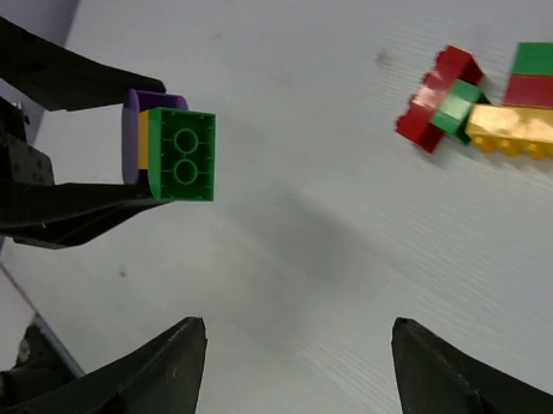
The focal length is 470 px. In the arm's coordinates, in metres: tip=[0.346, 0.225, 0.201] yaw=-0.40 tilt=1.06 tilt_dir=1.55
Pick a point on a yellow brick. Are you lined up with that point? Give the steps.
Yellow brick: at (542, 133)
Where the gripper would land if lowered vertically: (465, 313)
Gap right in the picture ≈ 0.055 m
Gap up in the picture ≈ 0.103 m
Picture right, in the arm's axes = (cos(yaw), sin(yaw)) = (cos(-0.40), sin(-0.40)) = (0.921, -0.389)
Picture up, in the arm's axes = (-sin(yaw), cos(yaw)) = (0.389, 0.921)
Move = gap right * picture right + gap up * picture up = 0.055 * (0.921, -0.389) + 0.103 * (0.389, 0.921) = (0.091, 0.073) m
Target = tip + move = (0.346, 0.225) + (0.091, 0.073) = (0.437, 0.298) m
Distance to move = sqrt(0.091^2 + 0.073^2) = 0.117 m
Lined up (within 0.02 m)? 0.117 >= 0.02, so no
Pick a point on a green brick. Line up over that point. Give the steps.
Green brick: at (182, 136)
Where the gripper would land if lowered vertically: (465, 313)
Gap right in the picture ≈ -0.102 m
Gap up in the picture ≈ 0.096 m
Picture right, in the arm's axes = (cos(yaw), sin(yaw)) = (cos(-0.40), sin(-0.40)) = (0.921, -0.389)
Picture up, in the arm's axes = (-sin(yaw), cos(yaw)) = (0.389, 0.921)
Move = gap right * picture right + gap up * picture up = -0.102 * (0.921, -0.389) + 0.096 * (0.389, 0.921) = (-0.057, 0.128) m
Target = tip + move = (0.346, 0.225) + (-0.057, 0.128) = (0.289, 0.353) m
Distance to move = sqrt((-0.057)^2 + 0.128^2) = 0.140 m
Lined up before moving (within 0.02 m)? 0.140 >= 0.02, so no
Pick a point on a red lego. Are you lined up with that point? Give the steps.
Red lego: at (539, 91)
Where the gripper would land if lowered vertically: (465, 313)
Gap right in the picture ≈ 0.054 m
Gap up in the picture ≈ 0.128 m
Picture right, in the arm's axes = (cos(yaw), sin(yaw)) = (cos(-0.40), sin(-0.40)) = (0.921, -0.389)
Picture up, in the arm's axes = (-sin(yaw), cos(yaw)) = (0.389, 0.921)
Move = gap right * picture right + gap up * picture up = 0.054 * (0.921, -0.389) + 0.128 * (0.389, 0.921) = (0.100, 0.097) m
Target = tip + move = (0.346, 0.225) + (0.100, 0.097) = (0.446, 0.322) m
Distance to move = sqrt(0.100^2 + 0.097^2) = 0.139 m
Lined up (within 0.02 m)? 0.139 >= 0.02, so no
